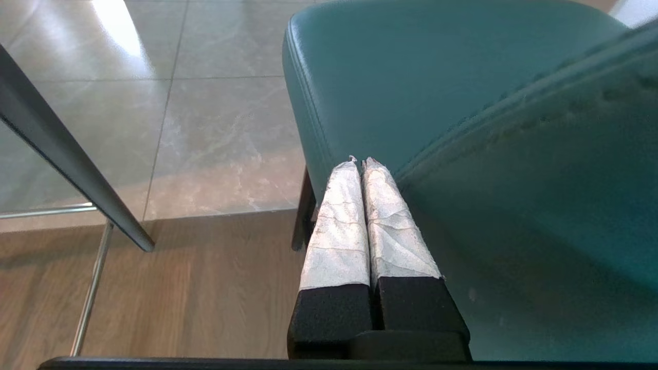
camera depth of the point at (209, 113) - 1.09 m.
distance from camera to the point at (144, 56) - 1.21 m.
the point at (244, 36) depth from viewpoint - 1.36 m.
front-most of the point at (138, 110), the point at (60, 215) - The point at (60, 215).
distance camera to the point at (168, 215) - 0.85 m.
